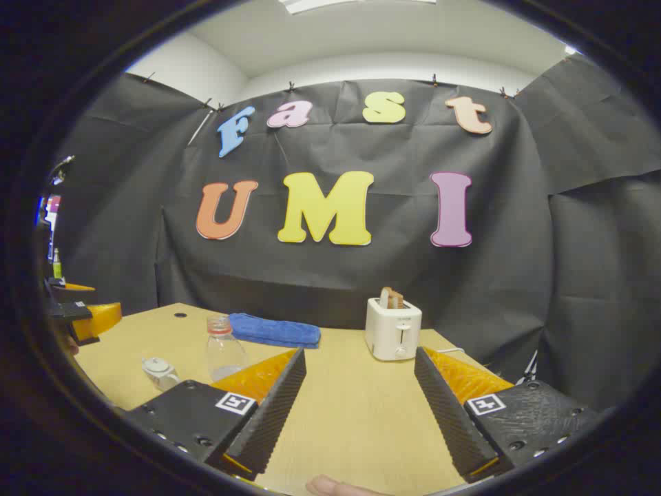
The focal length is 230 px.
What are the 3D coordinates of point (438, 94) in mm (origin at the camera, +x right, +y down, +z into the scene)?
(478, -857, 723)

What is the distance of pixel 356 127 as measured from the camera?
834 millimetres

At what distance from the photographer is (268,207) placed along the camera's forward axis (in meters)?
0.891

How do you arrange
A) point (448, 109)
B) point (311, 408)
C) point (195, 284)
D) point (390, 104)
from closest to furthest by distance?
point (311, 408) → point (448, 109) → point (390, 104) → point (195, 284)

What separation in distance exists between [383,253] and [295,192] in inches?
17.32

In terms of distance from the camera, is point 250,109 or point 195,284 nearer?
point 195,284

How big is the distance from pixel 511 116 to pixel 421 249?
805 millimetres

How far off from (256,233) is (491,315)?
0.960 meters

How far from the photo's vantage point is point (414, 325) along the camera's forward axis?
49.3cm

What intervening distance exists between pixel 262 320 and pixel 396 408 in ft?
1.924

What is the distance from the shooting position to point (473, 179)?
0.610 metres

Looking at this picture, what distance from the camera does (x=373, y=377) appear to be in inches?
16.91

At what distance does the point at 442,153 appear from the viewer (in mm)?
686

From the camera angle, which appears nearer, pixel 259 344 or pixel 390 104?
pixel 259 344

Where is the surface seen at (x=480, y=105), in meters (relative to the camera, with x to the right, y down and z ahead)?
(0.635, -0.749, 0.616)

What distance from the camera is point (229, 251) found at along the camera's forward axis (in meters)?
0.906

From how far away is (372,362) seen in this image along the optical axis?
1.670 feet

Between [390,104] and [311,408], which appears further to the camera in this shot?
[390,104]

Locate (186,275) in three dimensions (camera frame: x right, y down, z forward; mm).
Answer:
(-760, 154, 965)

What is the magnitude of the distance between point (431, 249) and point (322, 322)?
50.2 cm

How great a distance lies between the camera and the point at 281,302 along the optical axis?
822 mm

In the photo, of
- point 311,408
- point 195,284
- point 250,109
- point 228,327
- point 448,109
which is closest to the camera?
point 228,327

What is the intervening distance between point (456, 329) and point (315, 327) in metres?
0.505
